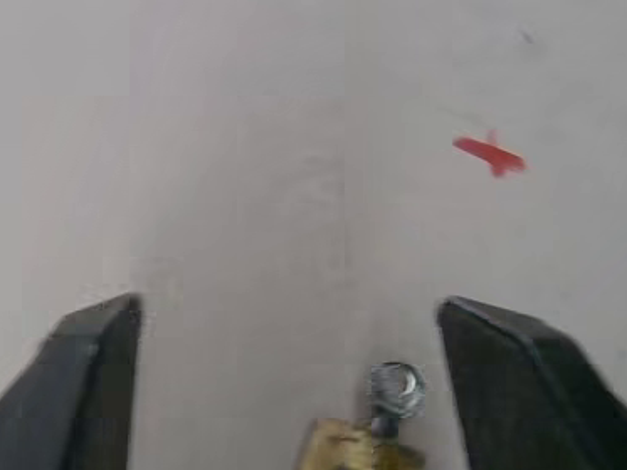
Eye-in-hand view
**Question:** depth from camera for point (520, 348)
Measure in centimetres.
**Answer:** That's 8.1 cm.

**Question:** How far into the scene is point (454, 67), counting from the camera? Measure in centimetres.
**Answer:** 17.0 cm from the camera.

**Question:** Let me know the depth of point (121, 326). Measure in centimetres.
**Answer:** 9.0 cm, roughly.

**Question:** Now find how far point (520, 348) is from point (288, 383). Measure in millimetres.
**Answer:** Around 65 mm.

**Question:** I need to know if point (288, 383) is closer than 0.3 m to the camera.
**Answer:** Yes

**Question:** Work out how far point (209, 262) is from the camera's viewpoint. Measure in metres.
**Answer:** Depth: 0.149 m.

